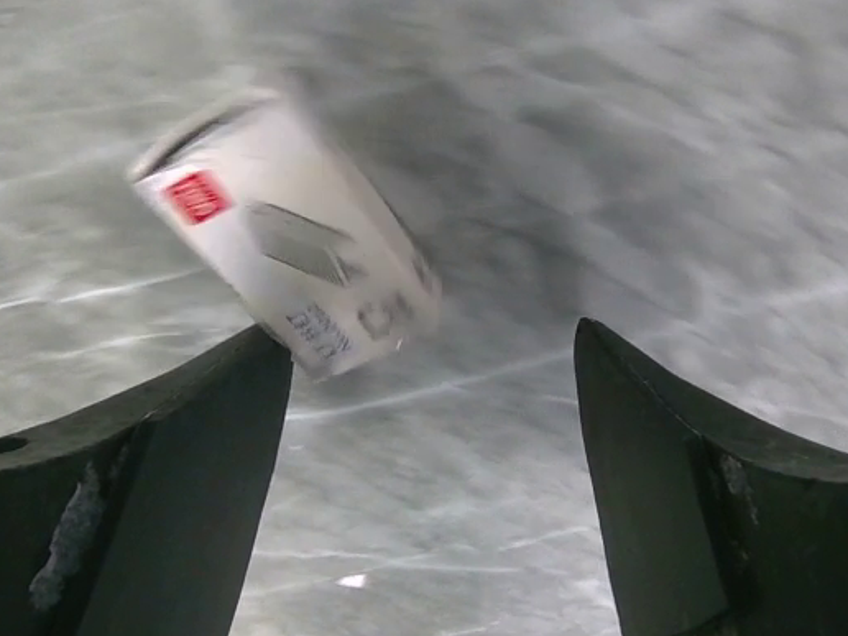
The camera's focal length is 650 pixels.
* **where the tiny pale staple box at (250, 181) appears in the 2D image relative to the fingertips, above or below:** above
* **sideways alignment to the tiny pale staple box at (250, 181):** left: 2.8 centimeters
